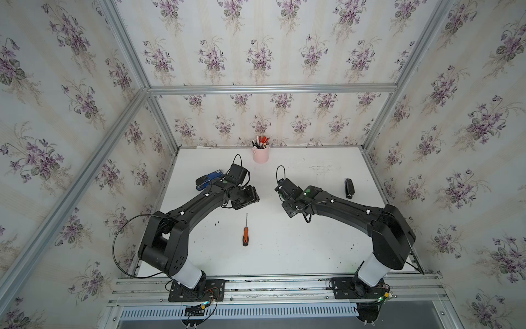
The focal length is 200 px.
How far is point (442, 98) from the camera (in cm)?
76.2
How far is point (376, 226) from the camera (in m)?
0.455
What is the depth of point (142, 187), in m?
0.959
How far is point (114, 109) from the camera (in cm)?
78.0
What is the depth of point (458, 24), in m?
0.696
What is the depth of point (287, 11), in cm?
76.5
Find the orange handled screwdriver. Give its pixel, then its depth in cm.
(245, 238), 85.2 cm
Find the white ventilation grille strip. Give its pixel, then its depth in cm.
(320, 311), 71.3 cm
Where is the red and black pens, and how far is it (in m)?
(261, 142), 1.110 m
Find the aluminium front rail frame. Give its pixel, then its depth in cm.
(410, 291), 76.0 cm
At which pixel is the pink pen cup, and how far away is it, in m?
(260, 156), 1.140 m
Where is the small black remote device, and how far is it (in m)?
(349, 186), 1.011 m
